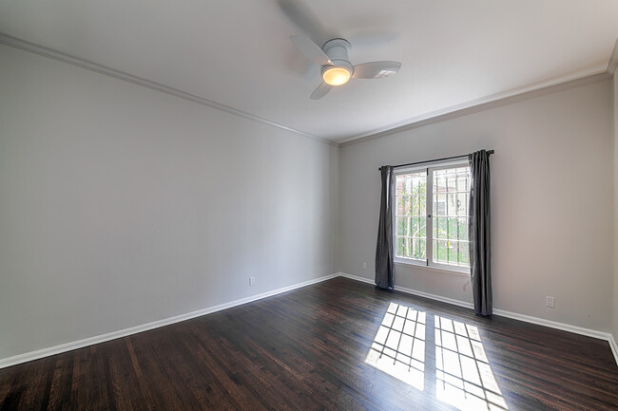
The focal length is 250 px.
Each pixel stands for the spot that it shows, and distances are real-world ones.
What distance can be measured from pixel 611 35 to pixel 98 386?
495cm

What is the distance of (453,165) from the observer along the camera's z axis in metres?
3.72

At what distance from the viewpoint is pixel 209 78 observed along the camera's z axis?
278 cm

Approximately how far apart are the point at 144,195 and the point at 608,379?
453 cm

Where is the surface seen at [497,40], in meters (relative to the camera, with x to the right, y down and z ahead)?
(1.59, -1.40, 2.15)

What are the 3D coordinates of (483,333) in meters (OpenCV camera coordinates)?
(1.89, 1.39, 2.76)

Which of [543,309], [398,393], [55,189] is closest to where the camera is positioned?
[398,393]

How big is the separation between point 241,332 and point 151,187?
6.32ft

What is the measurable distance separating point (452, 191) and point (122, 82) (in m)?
4.38

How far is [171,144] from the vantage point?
10.1ft

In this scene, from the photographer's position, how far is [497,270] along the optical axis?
10.7 ft

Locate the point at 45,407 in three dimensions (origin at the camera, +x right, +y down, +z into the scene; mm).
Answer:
(-1779, 1365, 1717)

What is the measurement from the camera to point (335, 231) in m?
5.22

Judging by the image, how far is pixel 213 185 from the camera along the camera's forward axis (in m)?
3.44

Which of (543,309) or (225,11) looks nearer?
(225,11)

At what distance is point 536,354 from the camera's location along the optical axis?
92.3 inches

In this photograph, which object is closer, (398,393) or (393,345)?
(398,393)

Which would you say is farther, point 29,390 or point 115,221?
point 115,221

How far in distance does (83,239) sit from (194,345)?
4.96ft

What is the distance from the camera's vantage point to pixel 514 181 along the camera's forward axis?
3152 mm

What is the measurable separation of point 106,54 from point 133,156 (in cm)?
97

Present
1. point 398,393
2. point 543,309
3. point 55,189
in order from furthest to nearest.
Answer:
point 543,309, point 55,189, point 398,393

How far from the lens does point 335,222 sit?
522 cm
